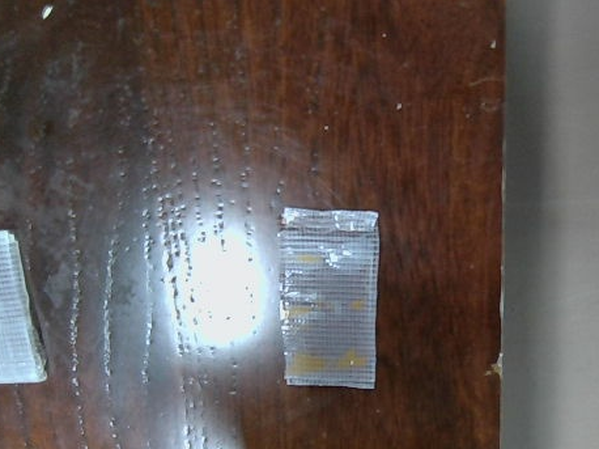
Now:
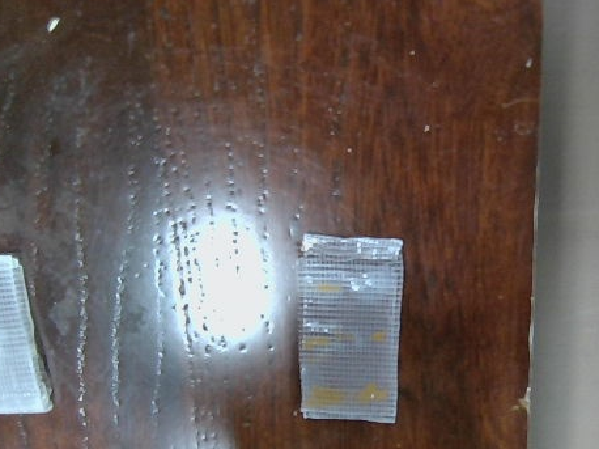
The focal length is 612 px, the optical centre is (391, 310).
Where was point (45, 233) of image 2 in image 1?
[39, 210]
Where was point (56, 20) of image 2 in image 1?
[50, 8]
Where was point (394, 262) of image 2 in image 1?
[370, 233]
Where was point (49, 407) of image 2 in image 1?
[43, 377]
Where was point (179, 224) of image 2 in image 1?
[167, 200]
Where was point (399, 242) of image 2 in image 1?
[375, 215]
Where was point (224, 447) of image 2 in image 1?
[211, 414]
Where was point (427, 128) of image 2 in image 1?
[399, 107]
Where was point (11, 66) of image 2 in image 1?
[7, 51]
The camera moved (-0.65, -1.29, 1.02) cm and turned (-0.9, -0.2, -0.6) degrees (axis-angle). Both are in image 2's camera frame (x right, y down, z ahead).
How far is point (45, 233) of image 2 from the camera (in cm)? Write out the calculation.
Match in image 1: (39, 210)
Lens distortion: small
With the camera's turn undone = (39, 210) rotated by (0.9, 0.2, 0.6) degrees = (42, 197)
Disparity in y = 197 - 233 = -36 px
Pixels from centre = 197 - 310 = -113 px
Depth = (focal length * move down - pixels from centre * move ahead) / disparity = (612 * (-1.29) - (-113) * 1.02) / (-36) = (-789.48 - (-115.26)) / (-36) = -674.22 / (-36) = 18.7 cm
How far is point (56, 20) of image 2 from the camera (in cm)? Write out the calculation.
Match in image 1: (50, 8)
Lens distortion: small
With the camera's turn undone = (50, 8) rotated by (0.9, 0.2, 0.6) degrees = (53, -7)
Disparity in y = -7 - 20 = -27 px
Pixels from centre = -7 - 310 = -317 px
Depth = (focal length * move down - pixels from centre * move ahead) / disparity = (612 * (-1.29) - (-317) * 1.02) / (-27) = (-789.48 - (-323.34)) / (-27) = -466.14 / (-27) = 17.3 cm
